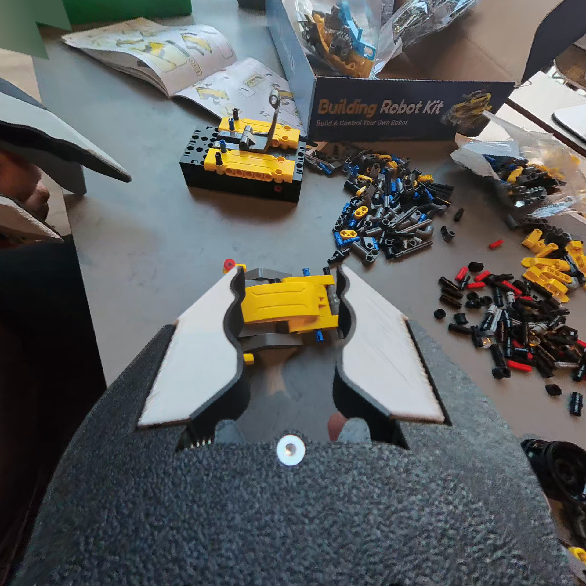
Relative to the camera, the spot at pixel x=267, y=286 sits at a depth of 161mm.
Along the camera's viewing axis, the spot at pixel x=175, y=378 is 71mm out.
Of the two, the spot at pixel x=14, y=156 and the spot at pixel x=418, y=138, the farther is the spot at pixel x=418, y=138.
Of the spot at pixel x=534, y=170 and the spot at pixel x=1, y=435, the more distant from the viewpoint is the spot at pixel x=534, y=170.
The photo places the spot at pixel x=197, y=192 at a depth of 226mm.
